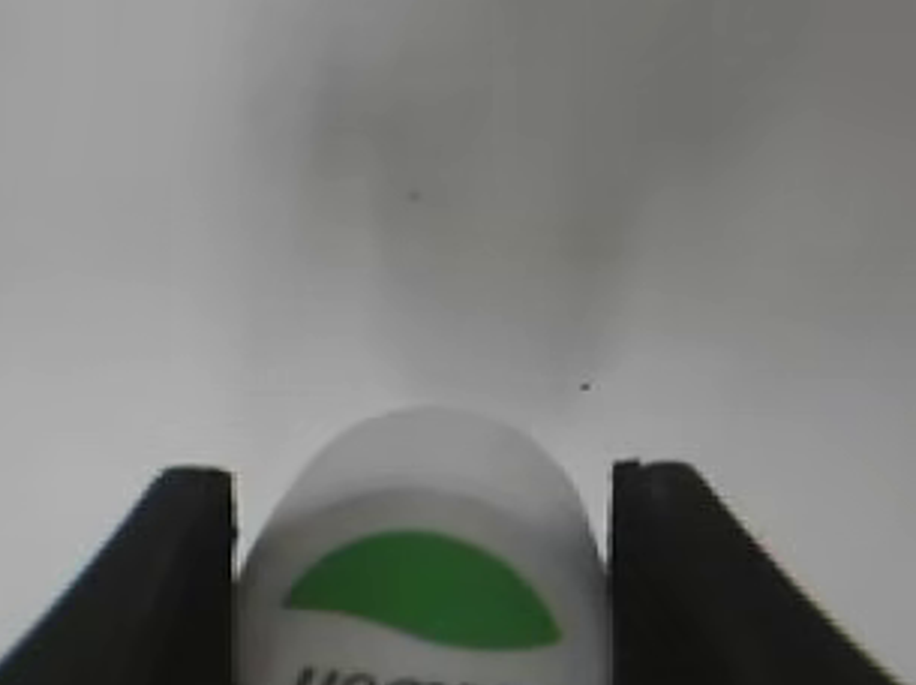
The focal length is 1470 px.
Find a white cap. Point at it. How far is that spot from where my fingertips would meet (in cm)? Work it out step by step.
Where the fingertips would meet: pixel (427, 576), depth ≈ 12.1 cm
White cap: pixel (421, 623), depth ≈ 10.5 cm
Ahead = object depth - fingertip depth = 10.5 - 12.1 = -1.6 cm
Right of the fingertips ≈ 0.0 cm
Down from the fingertips ≈ 0.0 cm
Straight-line distance = √(ahead² + right² + down²) = √((-1.6)² + 0.0² + 0.0²) = 1.6 cm
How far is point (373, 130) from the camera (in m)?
0.153
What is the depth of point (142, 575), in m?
0.097
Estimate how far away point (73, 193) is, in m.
0.158
